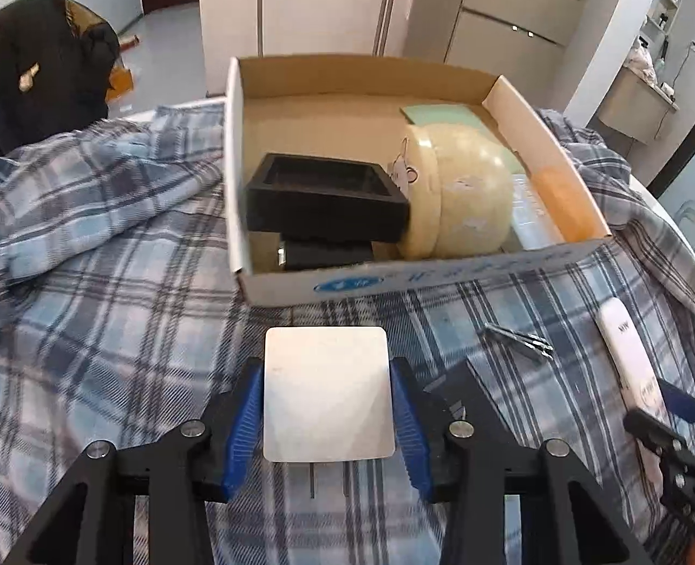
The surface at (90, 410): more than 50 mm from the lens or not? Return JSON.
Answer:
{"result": true}
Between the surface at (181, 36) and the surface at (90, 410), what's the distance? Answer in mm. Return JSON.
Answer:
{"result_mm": 2993}
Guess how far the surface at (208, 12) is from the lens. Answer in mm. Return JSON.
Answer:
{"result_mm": 970}
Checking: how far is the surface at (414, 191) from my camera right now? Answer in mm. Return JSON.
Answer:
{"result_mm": 131}
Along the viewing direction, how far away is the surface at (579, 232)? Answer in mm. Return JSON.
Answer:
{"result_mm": 178}
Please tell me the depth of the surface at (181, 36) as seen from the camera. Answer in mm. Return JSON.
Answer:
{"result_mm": 1904}
